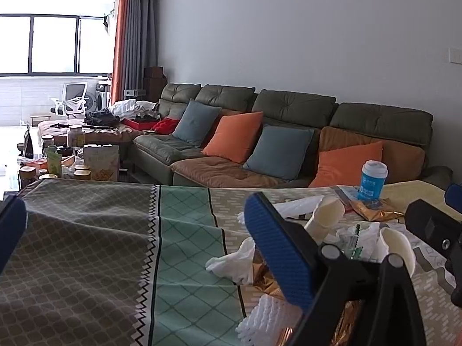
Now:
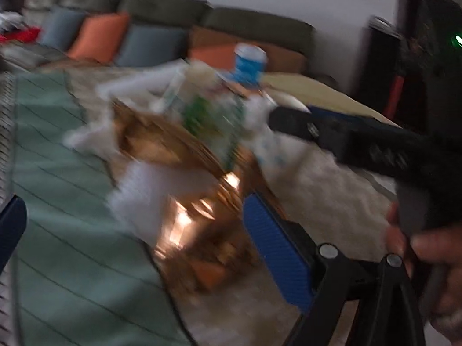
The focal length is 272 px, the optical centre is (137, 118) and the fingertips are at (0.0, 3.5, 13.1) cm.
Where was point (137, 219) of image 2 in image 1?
[256, 342]
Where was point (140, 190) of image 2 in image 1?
[261, 320]
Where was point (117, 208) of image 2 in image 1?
[242, 331]
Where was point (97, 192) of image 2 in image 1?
[227, 314]
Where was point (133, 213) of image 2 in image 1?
[254, 336]
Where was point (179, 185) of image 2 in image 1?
[298, 319]
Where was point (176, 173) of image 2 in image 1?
[298, 311]
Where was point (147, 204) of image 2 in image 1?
[267, 332]
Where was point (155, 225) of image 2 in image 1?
out of view
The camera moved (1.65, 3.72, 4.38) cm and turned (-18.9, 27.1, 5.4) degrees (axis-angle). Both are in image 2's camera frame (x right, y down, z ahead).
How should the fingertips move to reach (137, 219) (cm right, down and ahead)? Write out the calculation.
Match in image 1: (256, 342)
Lens distortion: too large to triangulate
Estimated depth ~ 15.8 cm
Right of the camera ~ 0.0 cm
Down from the camera ~ 6.2 cm
Offset = (right, down, depth) - fingertips = (0.0, 6.2, 15.8) - (0.0, 3.5, 13.1) = (0.0, 2.7, 2.7) cm
Would the fingertips close on that exact spot? no
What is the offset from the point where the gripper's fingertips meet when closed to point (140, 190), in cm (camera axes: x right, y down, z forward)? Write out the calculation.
Match in image 1: (261, 320)
Lens distortion: too large to triangulate
Estimated depth ~ 16.1 cm
Right of the camera ~ 0.1 cm
Down from the camera ~ 4.4 cm
Offset = (right, down, depth) - fingertips = (0.1, 4.4, 16.1) - (0.0, 3.5, 13.1) = (0.1, 0.9, 3.0) cm
Would the fingertips close on that exact spot? no
